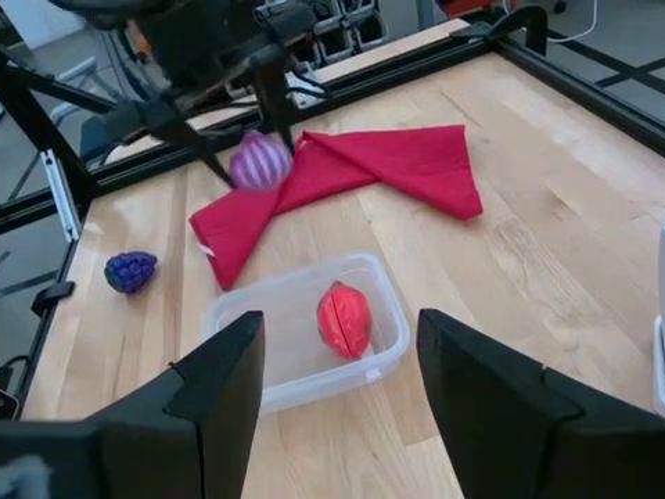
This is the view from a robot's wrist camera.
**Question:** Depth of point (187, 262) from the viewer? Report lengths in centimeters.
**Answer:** 55.7 cm

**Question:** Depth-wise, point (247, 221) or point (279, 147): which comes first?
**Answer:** point (279, 147)

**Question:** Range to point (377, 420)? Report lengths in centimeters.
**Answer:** 35.3 cm

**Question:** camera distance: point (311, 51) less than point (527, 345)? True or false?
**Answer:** false

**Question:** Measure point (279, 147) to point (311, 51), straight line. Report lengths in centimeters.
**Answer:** 225.7 cm

